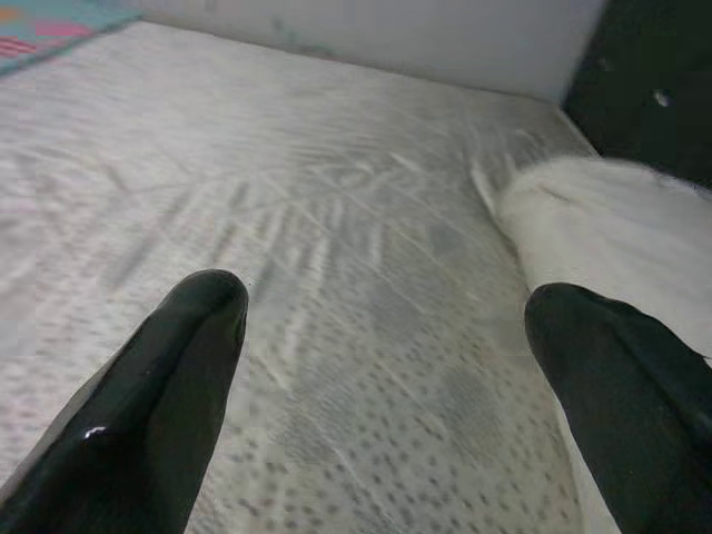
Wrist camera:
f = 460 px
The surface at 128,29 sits 122.0 cm from the camera.
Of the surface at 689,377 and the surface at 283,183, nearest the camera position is the surface at 689,377.
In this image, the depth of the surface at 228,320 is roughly 9.1 cm.
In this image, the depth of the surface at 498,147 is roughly 101.3 cm.
